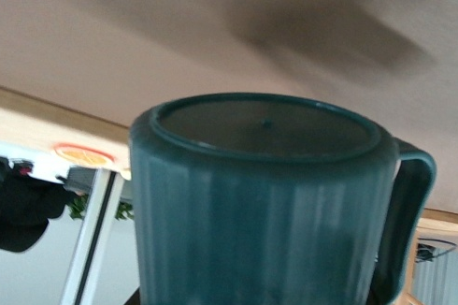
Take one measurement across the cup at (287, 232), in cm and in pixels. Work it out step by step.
Real size ≈ 6.8 cm
Endpoints: (137, 242), (382, 226)
Apparent size = √((382 - 137)² + (242 - 226)²) = 246 px
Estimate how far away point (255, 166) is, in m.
0.079
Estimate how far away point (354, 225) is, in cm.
9.1
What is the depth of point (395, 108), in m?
0.167
